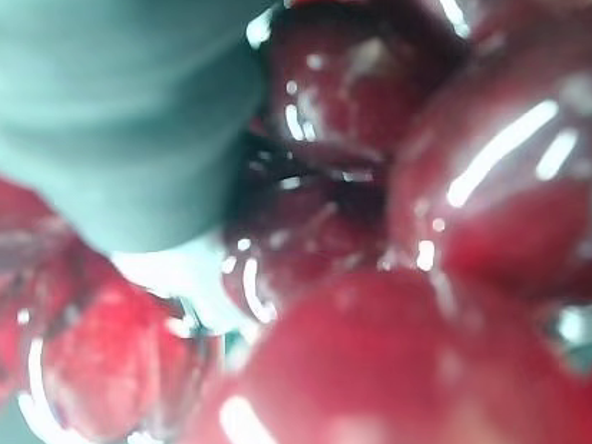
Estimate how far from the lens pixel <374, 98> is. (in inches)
Around 2.7 inches.
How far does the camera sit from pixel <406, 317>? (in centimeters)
The depth is 5.4 centimeters.
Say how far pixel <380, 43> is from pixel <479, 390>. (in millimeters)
The distance is about 50 millimeters.
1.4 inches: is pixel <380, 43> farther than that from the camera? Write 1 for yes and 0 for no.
1
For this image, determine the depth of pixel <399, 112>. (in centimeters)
Estimated at 6.9 centimeters.
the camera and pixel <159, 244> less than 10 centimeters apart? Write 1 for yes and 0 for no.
1
